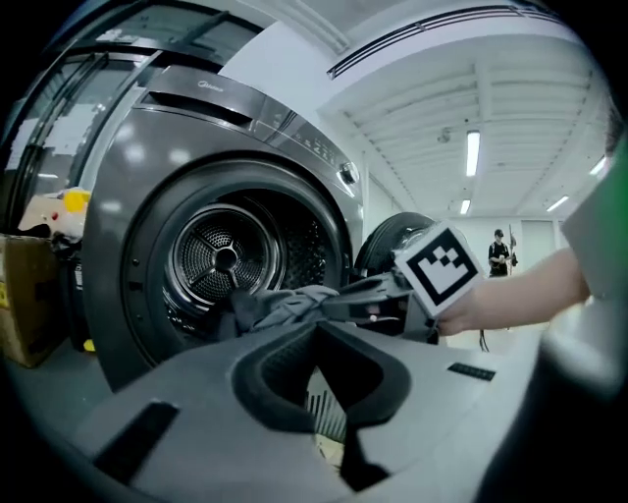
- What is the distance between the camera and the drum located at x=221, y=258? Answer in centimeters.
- The drum located at x=221, y=258 sits about 58.2 centimeters away.
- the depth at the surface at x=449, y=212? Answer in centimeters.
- Depth: 398.0 centimeters.
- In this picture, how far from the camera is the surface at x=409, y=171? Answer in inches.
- About 108.9 inches.
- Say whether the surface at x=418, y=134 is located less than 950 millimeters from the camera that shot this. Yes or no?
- No
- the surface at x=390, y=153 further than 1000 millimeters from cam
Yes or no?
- Yes
